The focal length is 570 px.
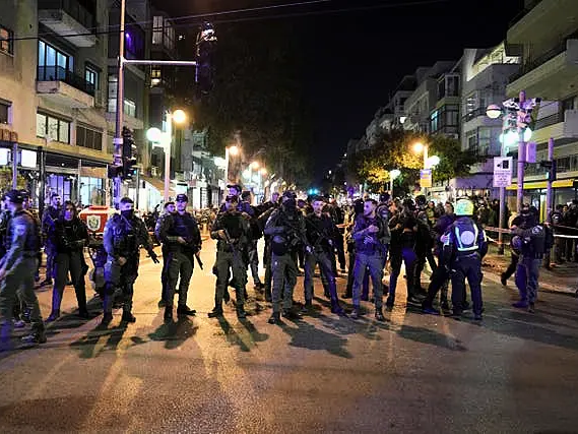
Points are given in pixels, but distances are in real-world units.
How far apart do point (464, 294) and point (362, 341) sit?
8.97ft

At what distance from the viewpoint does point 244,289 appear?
904cm

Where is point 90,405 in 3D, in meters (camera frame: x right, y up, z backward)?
(-1.73, -1.64, -4.92)

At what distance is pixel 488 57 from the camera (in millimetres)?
43745

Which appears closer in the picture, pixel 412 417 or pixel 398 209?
pixel 412 417

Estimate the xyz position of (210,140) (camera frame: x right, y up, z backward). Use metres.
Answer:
(-5.54, 5.39, -39.97)

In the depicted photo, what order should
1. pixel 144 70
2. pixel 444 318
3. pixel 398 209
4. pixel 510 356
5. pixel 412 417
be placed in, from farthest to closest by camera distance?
pixel 144 70 > pixel 398 209 > pixel 444 318 > pixel 510 356 > pixel 412 417

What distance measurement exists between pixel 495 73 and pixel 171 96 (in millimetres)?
22607

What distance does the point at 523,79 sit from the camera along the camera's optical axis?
2933 cm

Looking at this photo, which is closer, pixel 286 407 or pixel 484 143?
pixel 286 407

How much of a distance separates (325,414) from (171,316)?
13.7 feet

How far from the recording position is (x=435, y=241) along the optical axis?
10.8 meters

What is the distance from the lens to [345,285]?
1218 centimetres

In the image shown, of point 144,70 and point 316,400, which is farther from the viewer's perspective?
point 144,70

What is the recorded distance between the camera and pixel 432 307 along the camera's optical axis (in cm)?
953

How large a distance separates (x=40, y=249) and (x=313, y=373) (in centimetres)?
381

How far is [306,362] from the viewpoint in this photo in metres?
6.30

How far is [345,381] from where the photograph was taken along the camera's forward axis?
223 inches

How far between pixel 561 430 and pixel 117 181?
48.2ft

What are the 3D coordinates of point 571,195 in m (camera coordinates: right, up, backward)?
(13.19, 1.00, -26.58)

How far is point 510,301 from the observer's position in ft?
34.4

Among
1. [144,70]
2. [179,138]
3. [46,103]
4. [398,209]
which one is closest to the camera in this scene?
[398,209]

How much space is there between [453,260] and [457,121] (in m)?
43.4
